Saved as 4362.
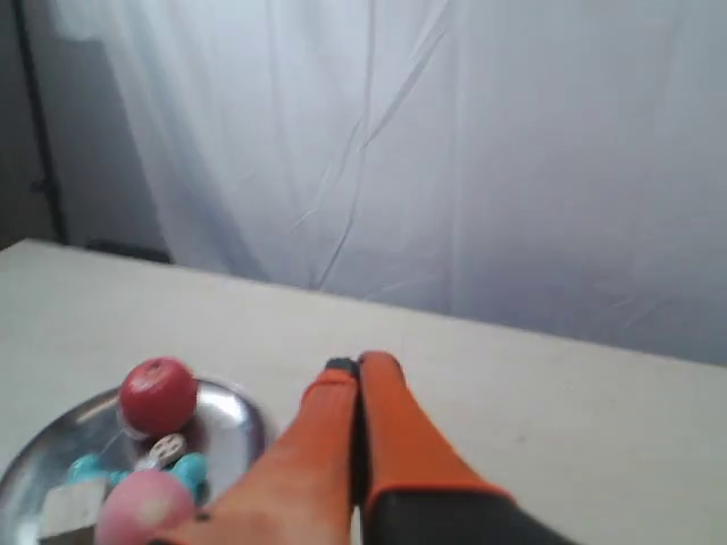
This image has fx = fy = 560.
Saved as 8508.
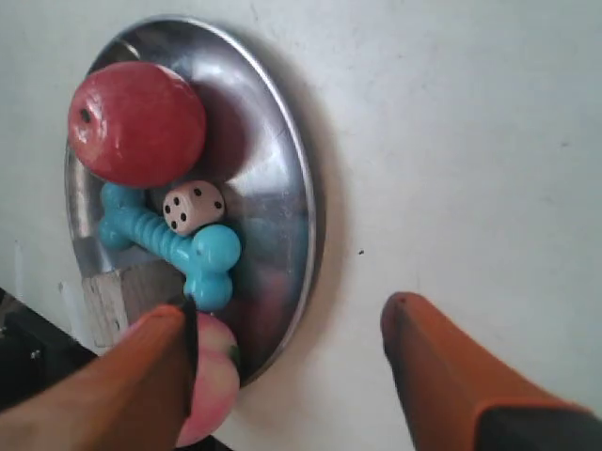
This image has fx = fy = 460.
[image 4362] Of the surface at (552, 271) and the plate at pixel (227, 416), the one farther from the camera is the surface at (552, 271).
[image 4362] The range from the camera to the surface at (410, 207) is 32.6 inches.
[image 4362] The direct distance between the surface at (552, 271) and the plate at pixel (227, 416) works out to 18.6 inches.
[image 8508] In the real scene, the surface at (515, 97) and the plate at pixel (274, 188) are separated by 5.3 inches, point to point.
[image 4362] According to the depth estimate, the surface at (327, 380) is 4.0 inches from the camera.
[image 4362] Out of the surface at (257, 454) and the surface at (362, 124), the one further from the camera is the surface at (362, 124).
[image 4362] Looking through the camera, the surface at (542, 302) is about 31.9 inches away.
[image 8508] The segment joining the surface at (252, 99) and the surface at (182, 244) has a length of 3.9 inches.
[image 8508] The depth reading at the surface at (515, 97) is 7.9 inches.
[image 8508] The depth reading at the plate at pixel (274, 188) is 10.7 inches.
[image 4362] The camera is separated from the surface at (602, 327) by 31.3 inches.
